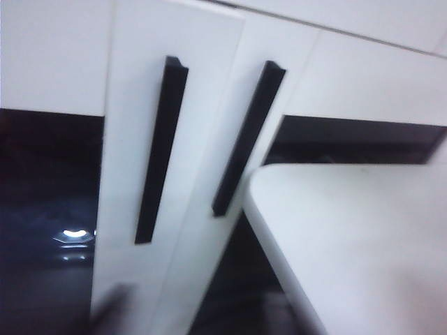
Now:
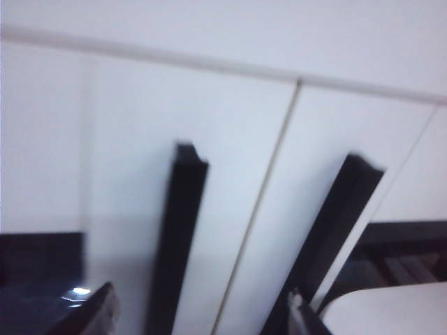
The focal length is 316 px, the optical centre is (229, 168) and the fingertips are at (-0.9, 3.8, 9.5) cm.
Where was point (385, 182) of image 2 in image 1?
[290, 82]
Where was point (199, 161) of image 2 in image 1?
[182, 66]
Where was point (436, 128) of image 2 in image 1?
[321, 45]
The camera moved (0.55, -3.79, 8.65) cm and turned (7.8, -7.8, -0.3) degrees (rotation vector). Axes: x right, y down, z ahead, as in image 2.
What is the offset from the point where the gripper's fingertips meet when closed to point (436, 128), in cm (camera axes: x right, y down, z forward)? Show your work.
Same point in image 1: (321, 45)
Lens distortion: small
Corrected for the turn = (321, 45) rotated by (-7.8, 7.8, 0.3) degrees = (365, 88)
Shift in x = 365 - 436 = -71 px
Pixels from centre = 365 - 229 = 136 px
Depth = (focal length * move right - pixels from centre * move ahead) / shift = (316 * 0.55 - 136 * 8.65) / (-71) = (173.8 - 1176.4) / (-71) = -1002.6 / (-71) = 14.1 cm
Right of the camera = (x - centre x) * depth / focal length = (436 - 229) * 14.1 / 316 = 9.2 cm
Down from the camera = (y - centre y) * depth / focal length = (128 - 168) * 14.1 / 316 = -1.8 cm
From the fingertips = (right, down, depth) - fingertips = (9.2, -1.8, 14.1) - (-0.9, 3.8, 9.5) = (10.1, -5.6, 4.6) cm
Between the fingers? no
